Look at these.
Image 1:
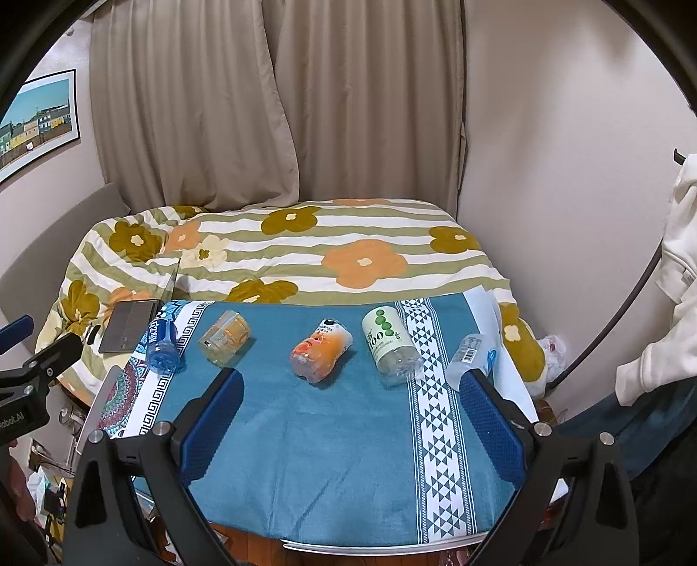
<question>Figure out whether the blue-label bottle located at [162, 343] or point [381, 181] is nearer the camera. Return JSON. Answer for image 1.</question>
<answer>{"result": "blue-label bottle located at [162, 343]"}</answer>
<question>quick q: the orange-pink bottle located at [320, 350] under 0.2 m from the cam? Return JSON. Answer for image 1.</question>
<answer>{"result": false}</answer>
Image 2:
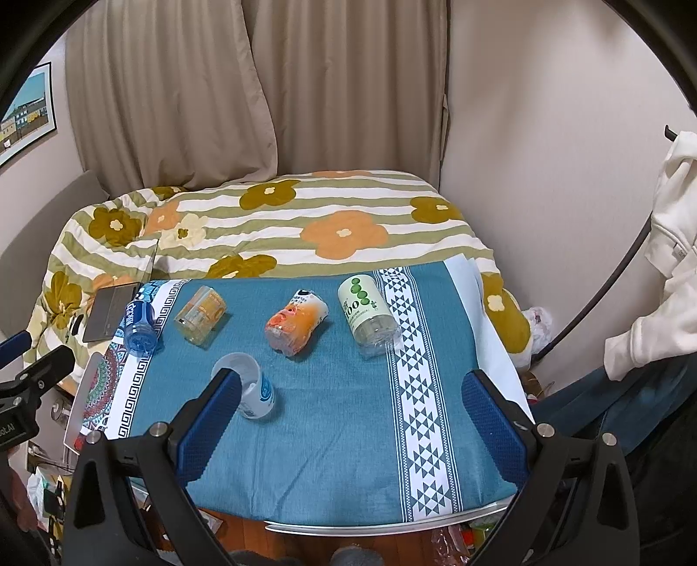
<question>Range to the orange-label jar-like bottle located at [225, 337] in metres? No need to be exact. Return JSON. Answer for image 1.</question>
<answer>{"result_m": 0.38}</answer>
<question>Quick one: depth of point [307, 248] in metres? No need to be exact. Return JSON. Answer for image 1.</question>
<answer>{"result_m": 0.99}</answer>
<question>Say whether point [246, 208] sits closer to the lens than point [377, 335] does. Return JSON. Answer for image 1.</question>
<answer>{"result": false}</answer>
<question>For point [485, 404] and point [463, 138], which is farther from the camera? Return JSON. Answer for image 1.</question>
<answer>{"result": "point [463, 138]"}</answer>
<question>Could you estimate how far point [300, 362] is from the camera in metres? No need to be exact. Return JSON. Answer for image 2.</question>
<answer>{"result_m": 0.36}</answer>
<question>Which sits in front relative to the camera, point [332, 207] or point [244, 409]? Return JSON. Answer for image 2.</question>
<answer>{"result": "point [244, 409]"}</answer>
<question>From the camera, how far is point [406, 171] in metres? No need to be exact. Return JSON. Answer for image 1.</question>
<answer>{"result_m": 1.37}</answer>
